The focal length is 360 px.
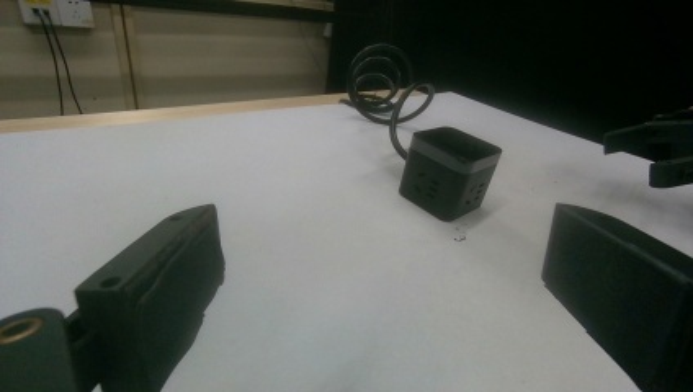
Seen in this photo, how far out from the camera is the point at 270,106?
51.9 centimetres

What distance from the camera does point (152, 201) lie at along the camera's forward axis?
255mm

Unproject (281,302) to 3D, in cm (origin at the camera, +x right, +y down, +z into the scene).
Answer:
(-3.6, 5.9, 19.5)

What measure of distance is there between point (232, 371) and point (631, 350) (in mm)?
147

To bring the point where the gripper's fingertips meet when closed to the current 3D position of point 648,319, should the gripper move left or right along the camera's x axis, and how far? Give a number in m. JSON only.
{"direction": "right", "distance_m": 0.045}

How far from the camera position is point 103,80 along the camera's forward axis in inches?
47.52

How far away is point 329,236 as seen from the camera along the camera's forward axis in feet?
0.831

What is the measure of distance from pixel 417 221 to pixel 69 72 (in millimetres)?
1341

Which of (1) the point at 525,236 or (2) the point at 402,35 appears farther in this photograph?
(2) the point at 402,35

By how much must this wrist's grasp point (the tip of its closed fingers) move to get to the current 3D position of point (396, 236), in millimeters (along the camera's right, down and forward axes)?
(28, 22, 152)

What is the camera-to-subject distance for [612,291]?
7.2 centimetres

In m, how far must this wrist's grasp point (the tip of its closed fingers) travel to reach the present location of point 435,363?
0.105

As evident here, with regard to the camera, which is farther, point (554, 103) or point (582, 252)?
point (554, 103)

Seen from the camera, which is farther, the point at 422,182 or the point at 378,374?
the point at 422,182

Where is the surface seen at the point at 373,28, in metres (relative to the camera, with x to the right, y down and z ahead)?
(0.093, -0.580, 1.222)

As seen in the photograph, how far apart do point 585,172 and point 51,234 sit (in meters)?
0.534

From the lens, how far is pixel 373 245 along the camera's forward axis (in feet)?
0.824

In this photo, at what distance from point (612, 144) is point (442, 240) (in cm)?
25.4

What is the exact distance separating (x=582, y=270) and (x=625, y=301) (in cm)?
1.1

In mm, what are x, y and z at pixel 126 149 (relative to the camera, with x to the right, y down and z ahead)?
(-195, -42, 312)

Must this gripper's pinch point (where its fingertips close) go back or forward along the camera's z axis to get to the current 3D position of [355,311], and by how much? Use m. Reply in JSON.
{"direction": "forward", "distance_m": 0.084}

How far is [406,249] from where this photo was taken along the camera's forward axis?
25.3 cm

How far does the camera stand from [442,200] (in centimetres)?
28.7

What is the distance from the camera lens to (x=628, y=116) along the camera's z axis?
0.648 m

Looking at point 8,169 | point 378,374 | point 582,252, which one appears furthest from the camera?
point 8,169

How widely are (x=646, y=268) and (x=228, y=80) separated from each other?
1.627 m

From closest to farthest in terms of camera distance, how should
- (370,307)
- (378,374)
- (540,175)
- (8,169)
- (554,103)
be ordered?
(378,374)
(370,307)
(8,169)
(540,175)
(554,103)
